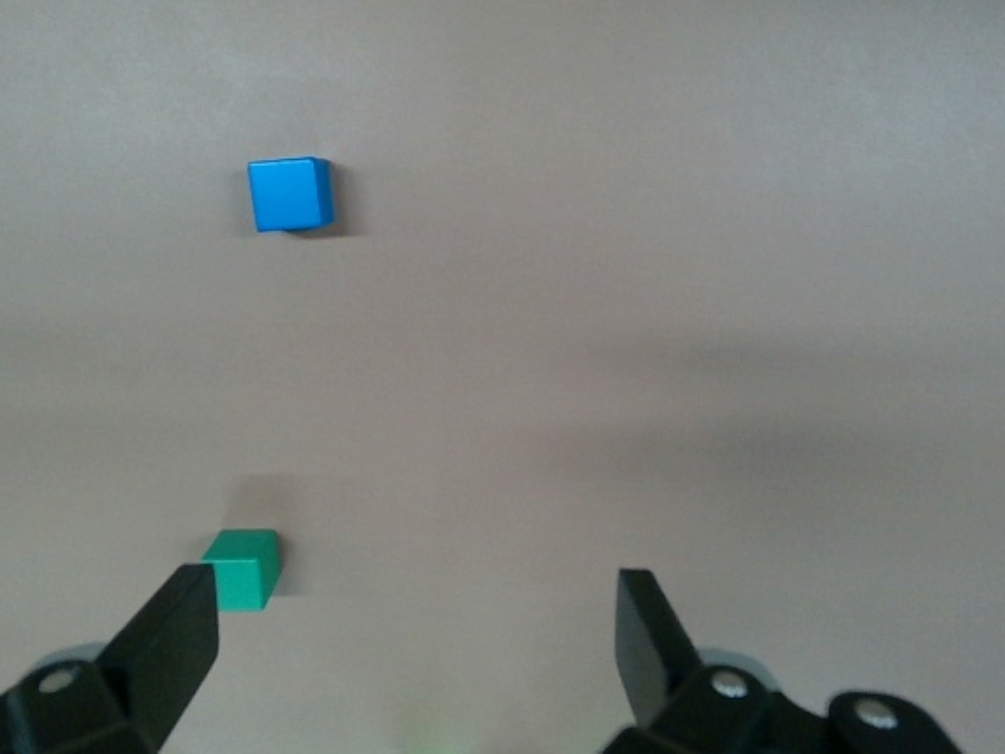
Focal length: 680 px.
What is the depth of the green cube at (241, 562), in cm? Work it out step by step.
Physical size ≈ 6.8 cm
Endpoints: (241, 529), (241, 610)
Apparent size = 610 - 529 = 81 px
Depth = focal length × physical size / apparent size = 680 × 6.8 / 81 = 57.1 cm
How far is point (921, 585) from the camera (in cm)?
61.6
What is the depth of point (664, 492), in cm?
59.4
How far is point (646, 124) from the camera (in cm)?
52.2
